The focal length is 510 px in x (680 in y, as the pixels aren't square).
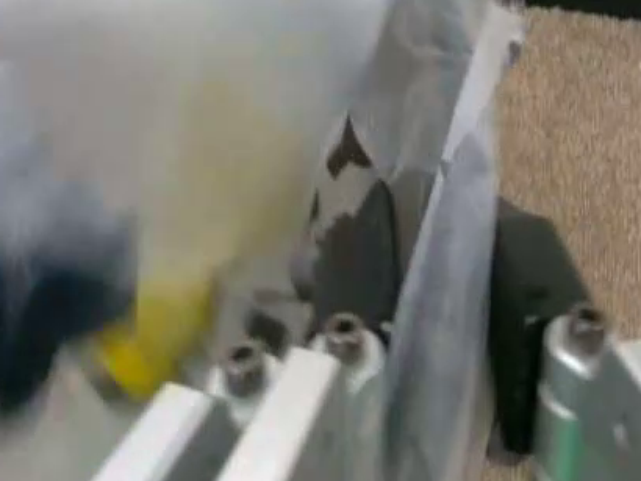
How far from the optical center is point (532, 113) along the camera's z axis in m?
0.41

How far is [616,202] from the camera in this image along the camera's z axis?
0.37 m

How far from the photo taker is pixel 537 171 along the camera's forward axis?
39.0 cm

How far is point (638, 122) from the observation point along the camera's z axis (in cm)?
38.8

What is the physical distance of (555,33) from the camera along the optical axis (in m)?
0.42

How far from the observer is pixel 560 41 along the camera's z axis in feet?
1.39

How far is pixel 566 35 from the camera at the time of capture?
0.42 metres

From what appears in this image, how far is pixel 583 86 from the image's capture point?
1.330 feet
